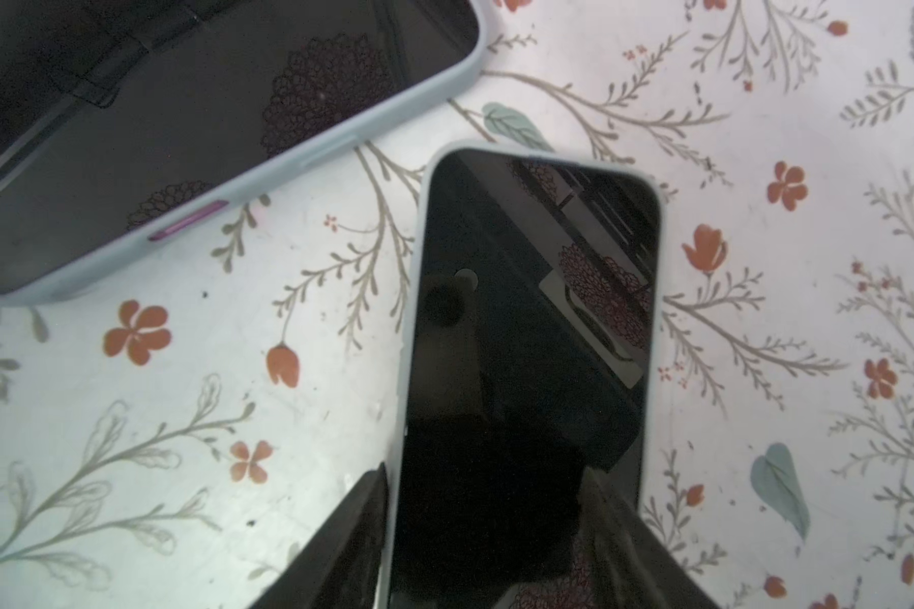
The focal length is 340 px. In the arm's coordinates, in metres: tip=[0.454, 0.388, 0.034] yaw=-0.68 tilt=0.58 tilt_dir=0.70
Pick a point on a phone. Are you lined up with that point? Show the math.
Phone: at (527, 327)
Going straight down, the gripper lands at: (478, 480)
Gap right in the picture: about 0.014 m
Gap up in the picture: about 0.043 m
Picture right, in the arm's axes = (cos(yaw), sin(yaw)) = (cos(-0.68), sin(-0.68)) = (0.778, -0.629)
Picture up, in the arm's axes = (-sin(yaw), cos(yaw)) = (0.629, 0.778)
Move = gap right * picture right + gap up * picture up = 0.014 * (0.778, -0.629) + 0.043 * (0.629, 0.778) = (0.038, 0.025) m
New position = tip + move = (0.454, 0.388) + (0.038, 0.025) = (0.492, 0.413) m
Distance to move = sqrt(0.038^2 + 0.025^2) = 0.045 m
Lined up (within 0.02 m)? 0.045 >= 0.02, so no
